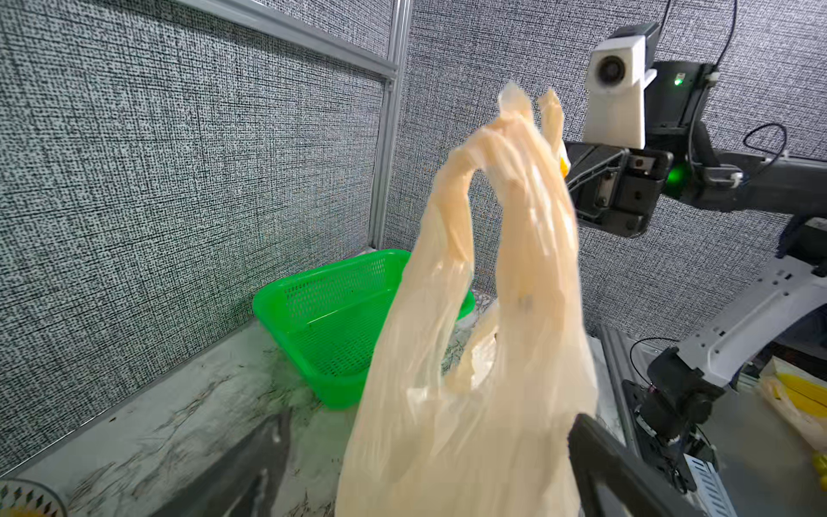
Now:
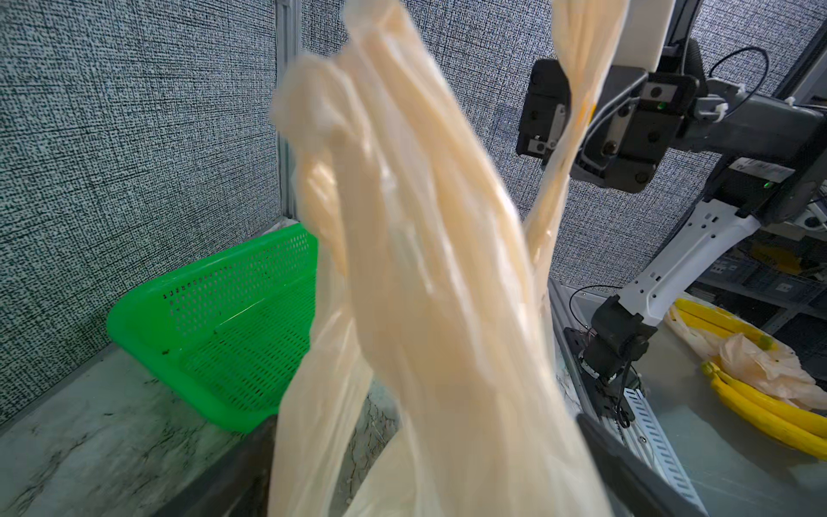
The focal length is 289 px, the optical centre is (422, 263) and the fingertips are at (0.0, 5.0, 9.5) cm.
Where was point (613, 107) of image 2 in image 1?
[590, 173]
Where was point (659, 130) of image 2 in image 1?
[642, 191]
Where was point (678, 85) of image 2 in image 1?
[655, 158]
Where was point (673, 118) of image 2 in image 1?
[651, 182]
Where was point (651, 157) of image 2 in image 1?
[637, 210]
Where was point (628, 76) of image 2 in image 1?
[609, 152]
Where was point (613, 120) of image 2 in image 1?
[602, 182]
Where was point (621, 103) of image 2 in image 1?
[600, 171]
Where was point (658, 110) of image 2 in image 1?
[643, 176]
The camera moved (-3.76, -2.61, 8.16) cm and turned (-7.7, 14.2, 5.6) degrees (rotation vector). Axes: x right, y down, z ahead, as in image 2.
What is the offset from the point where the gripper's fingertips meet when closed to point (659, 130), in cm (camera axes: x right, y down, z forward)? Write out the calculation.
Match in image 1: (642, 191)
Lens distortion: small
With the camera's turn undone = (642, 191) rotated by (7.7, -14.2, -5.6) degrees = (543, 145)
Disparity in x = 543 - 659 = -116 px
Pixels from centre = 543 - 422 = 121 px
Depth = (focal length * move right - pixels from centre * move ahead) / disparity = (289 * (-3.76) - 121 * 8.16) / (-116) = (-1086.64 - 987.36) / (-116) = -2074 / (-116) = 17.9 cm
Right of the camera: about 14.7 cm
Down from the camera: about -7.7 cm
Offset = (right, down, depth) - fingertips = (14.7, -7.7, 17.9) - (0.0, 5.0, 9.5) = (14.7, -12.7, 8.4) cm
If I closed now, would that point be between the fingertips? no
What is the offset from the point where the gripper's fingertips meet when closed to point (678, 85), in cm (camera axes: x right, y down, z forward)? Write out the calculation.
Match in image 1: (655, 158)
Lens distortion: small
With the camera's turn undone = (655, 158) rotated by (7.7, -14.2, -5.6) degrees = (553, 113)
Disparity in x = 553 - 678 = -125 px
Pixels from centre = 553 - 422 = 131 px
Depth = (focal length * move right - pixels from centre * move ahead) / disparity = (289 * (-3.76) - 131 * 8.16) / (-125) = (-1086.64 - 1068.96) / (-125) = -2155.6 / (-125) = 17.2 cm
Right of the camera: about 15.2 cm
Down from the camera: about -9.9 cm
Offset = (right, down, depth) - fingertips = (15.2, -9.9, 17.2) - (0.0, 5.0, 9.5) = (15.2, -14.9, 7.7) cm
If I closed now, would that point be between the fingertips? no
